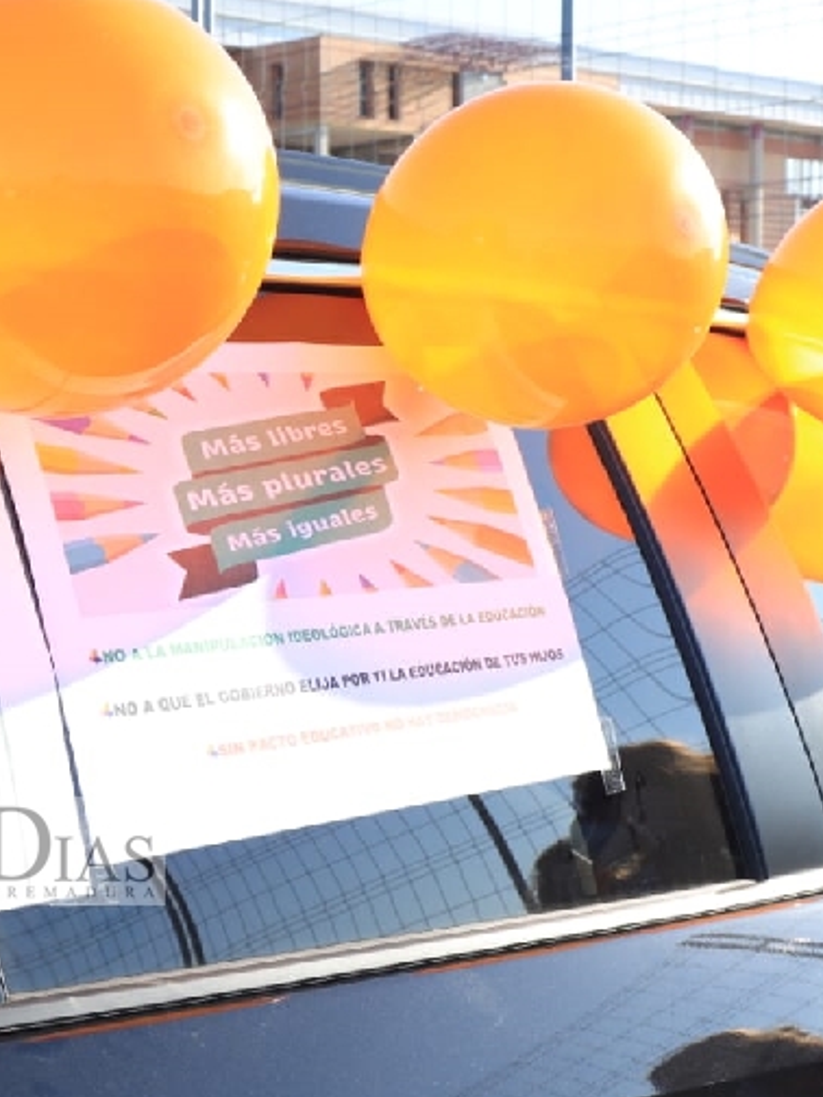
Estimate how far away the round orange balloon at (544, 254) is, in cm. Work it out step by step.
Opposite edges: (360, 254), (728, 254)
Physical size ≈ 30.9 cm
Size in pixels = 728 - 360 = 368 px
Focal length ≈ 2060 px
Depth = focal length * physical size / size in pixels = 2060 * 30.9 / 368 = 173.0 cm
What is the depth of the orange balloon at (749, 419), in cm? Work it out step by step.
Opposite edges: (710, 336), (787, 482)
Physical size ≈ 17.0 cm
Size in pixels = sqrt((787 - 710)^2 + (482 - 336)^2) = 165 px
Depth = focal length * physical size / size in pixels = 2060 * 17.0 / 165 = 212.2 cm
